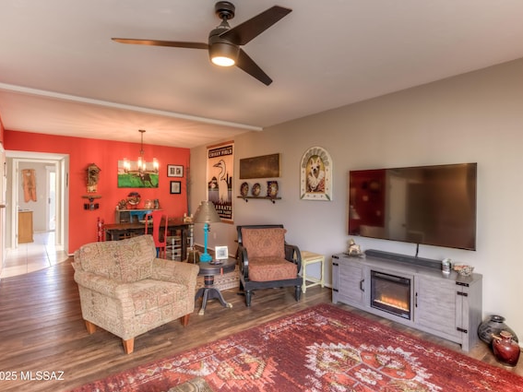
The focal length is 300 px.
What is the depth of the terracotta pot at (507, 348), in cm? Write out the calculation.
Edges: (505, 330), (505, 365)
Physical span ≈ 28.7 cm
Apparent span = 365 - 330 = 35 px
Distance = focal length × physical span / apparent span = 300 × 28.7 / 35 = 246.0 cm
